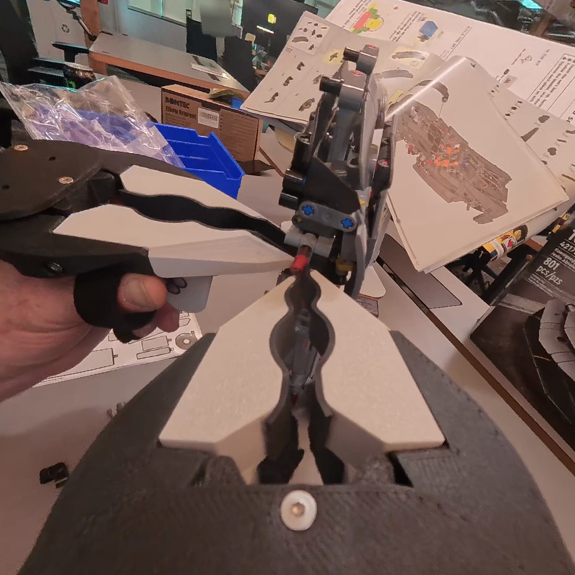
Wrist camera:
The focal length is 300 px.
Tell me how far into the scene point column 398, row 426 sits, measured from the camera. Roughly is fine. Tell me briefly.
About 0.06 m.

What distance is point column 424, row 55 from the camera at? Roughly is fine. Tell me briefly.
I'd estimate 0.44 m.

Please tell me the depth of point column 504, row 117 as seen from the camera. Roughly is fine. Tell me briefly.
Estimated at 0.39 m.

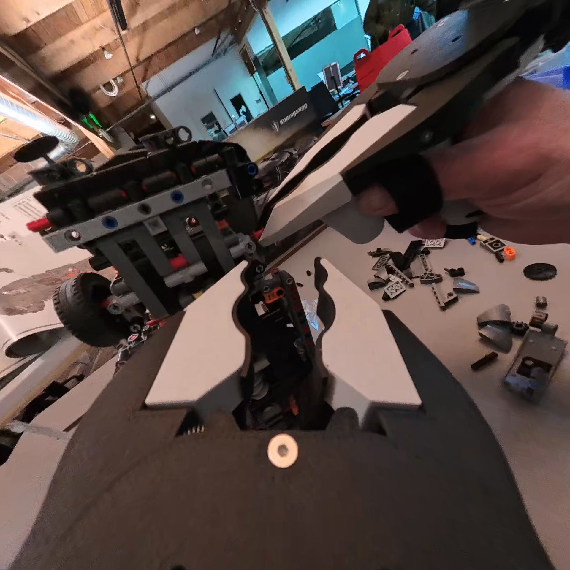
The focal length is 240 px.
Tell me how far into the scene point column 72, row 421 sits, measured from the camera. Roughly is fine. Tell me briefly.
About 0.51 m.

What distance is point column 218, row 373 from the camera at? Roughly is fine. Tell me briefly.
I'd estimate 0.07 m.

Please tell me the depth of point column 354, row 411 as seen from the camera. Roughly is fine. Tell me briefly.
Estimated at 0.06 m.

